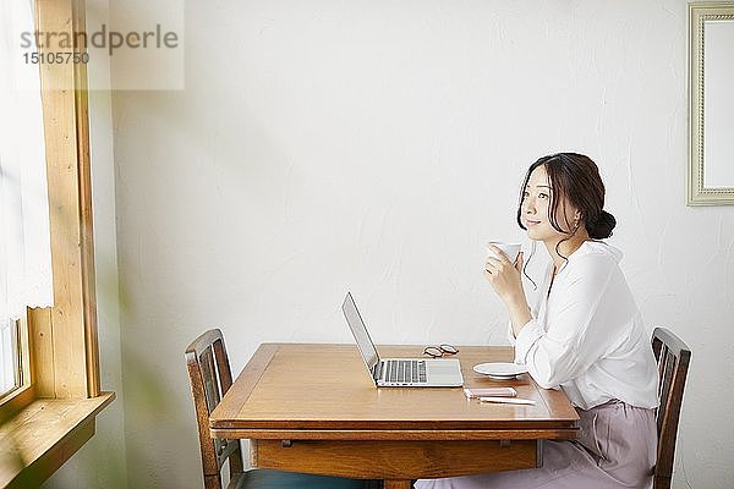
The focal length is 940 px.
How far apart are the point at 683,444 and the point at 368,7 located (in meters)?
1.78

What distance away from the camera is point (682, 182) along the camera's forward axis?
121 inches

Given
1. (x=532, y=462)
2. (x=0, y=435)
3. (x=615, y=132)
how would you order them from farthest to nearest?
(x=615, y=132) → (x=532, y=462) → (x=0, y=435)

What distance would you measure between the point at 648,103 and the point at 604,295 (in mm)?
964

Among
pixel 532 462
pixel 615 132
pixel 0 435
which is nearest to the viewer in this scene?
pixel 0 435

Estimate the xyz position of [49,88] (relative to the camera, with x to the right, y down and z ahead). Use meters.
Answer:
(-0.78, -0.38, 2.32)

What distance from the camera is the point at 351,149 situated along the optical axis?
3.09 m

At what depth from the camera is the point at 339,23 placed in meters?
3.06

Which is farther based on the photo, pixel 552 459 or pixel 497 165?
pixel 497 165

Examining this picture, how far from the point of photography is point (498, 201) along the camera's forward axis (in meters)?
3.09

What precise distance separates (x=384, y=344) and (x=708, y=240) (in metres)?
1.12

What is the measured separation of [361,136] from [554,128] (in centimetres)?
63

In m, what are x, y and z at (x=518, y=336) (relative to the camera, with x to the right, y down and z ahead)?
(0.39, 0.24, 2.43)

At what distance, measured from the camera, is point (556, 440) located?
2324 mm

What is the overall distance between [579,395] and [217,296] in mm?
1286

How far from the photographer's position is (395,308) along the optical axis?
3117 millimetres

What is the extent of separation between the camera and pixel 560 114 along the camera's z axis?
121 inches

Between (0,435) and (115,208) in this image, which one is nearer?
(0,435)

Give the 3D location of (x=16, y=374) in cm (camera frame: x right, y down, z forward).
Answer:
(-96, 36, 257)

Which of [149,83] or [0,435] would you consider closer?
[0,435]

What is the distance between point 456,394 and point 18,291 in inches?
42.6

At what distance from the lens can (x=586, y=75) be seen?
10.0 feet

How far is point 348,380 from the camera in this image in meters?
2.56
